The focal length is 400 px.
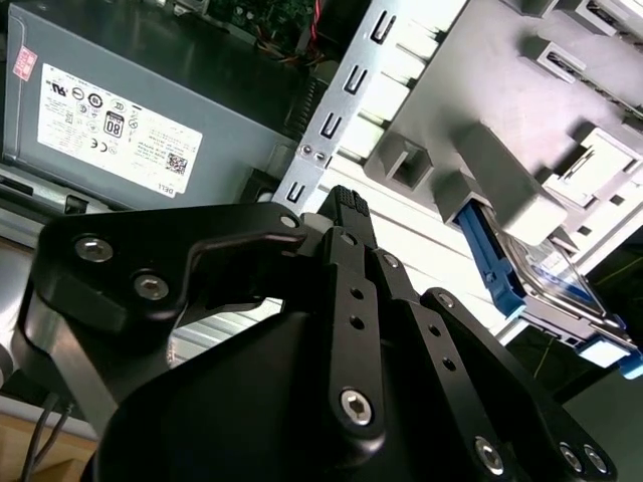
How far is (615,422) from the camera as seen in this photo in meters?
1.59

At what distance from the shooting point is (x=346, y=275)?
0.331 feet

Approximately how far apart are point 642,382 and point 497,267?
70.90 inches

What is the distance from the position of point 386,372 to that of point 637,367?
0.28 metres

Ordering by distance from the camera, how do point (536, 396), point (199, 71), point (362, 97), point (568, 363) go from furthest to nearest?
1. point (568, 363)
2. point (199, 71)
3. point (362, 97)
4. point (536, 396)

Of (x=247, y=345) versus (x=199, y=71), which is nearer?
(x=247, y=345)

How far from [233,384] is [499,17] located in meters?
0.33

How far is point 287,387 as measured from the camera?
0.236ft

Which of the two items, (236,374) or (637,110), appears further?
(637,110)

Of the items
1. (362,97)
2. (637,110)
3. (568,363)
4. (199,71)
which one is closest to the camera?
(362,97)

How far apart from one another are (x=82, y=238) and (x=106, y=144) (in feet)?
0.50

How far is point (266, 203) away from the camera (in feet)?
0.39

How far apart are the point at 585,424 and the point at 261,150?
208.8 cm

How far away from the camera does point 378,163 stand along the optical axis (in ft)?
1.20

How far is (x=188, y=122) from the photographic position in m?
0.19

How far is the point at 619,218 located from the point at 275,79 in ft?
1.18

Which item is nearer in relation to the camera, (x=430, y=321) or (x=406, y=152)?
(x=430, y=321)

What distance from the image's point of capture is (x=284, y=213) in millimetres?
119

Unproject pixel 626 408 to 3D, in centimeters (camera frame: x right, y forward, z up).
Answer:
(122.0, 156.6, -67.4)

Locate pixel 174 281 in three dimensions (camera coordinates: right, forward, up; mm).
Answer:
(-28, 76, -8)

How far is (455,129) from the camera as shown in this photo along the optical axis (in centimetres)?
34.3

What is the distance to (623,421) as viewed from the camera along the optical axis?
156.2 cm

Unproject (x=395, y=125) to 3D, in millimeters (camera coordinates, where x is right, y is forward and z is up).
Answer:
(65, 345, 99)
